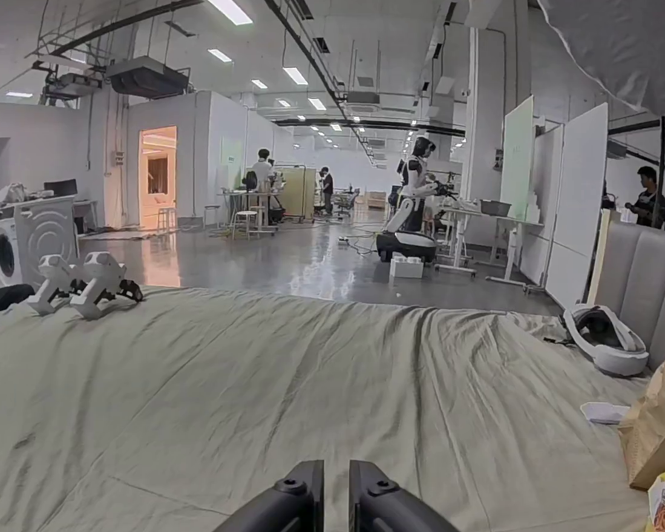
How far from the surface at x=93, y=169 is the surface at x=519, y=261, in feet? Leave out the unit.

25.8

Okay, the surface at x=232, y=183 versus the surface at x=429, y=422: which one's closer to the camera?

surface at x=429, y=422

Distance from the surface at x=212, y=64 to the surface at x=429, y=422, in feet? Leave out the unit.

26.5

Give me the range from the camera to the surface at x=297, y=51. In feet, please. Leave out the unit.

21.1

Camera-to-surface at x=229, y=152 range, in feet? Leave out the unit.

22.9

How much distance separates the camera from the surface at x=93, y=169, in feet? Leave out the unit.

19.7

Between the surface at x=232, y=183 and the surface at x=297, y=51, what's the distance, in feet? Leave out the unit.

10.2

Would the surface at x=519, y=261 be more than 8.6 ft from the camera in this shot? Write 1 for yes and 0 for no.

1

